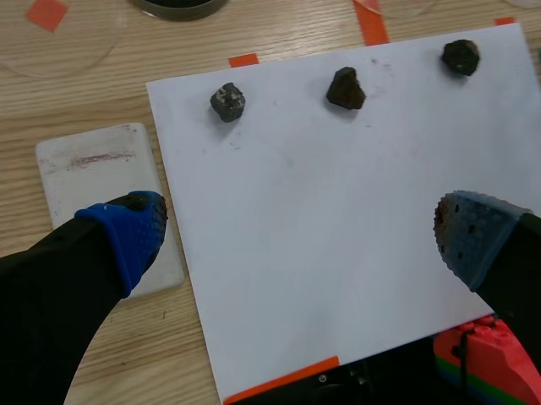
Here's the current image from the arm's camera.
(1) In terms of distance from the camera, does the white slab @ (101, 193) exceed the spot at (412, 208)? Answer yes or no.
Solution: no
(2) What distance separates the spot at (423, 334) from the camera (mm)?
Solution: about 222 millimeters
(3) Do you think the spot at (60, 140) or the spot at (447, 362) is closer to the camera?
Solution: the spot at (60, 140)
